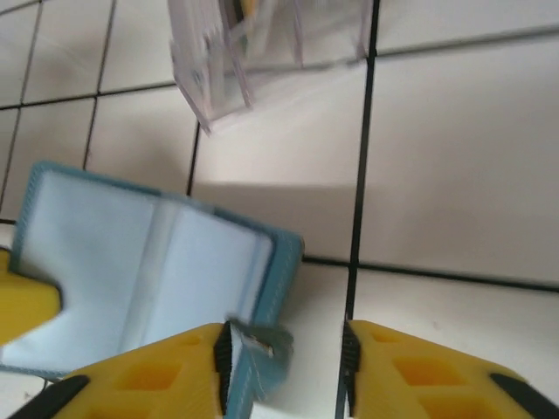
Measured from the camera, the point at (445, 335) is 0.136 metres away.
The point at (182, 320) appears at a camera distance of 0.154 metres.
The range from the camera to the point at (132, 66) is 0.239 metres.
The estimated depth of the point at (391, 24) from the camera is 0.163 metres.
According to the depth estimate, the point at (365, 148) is 0.160 metres from the camera.
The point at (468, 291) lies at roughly 0.134 metres from the camera.
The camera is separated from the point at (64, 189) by 0.158 metres.
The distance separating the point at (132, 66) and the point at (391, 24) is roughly 0.174 metres.
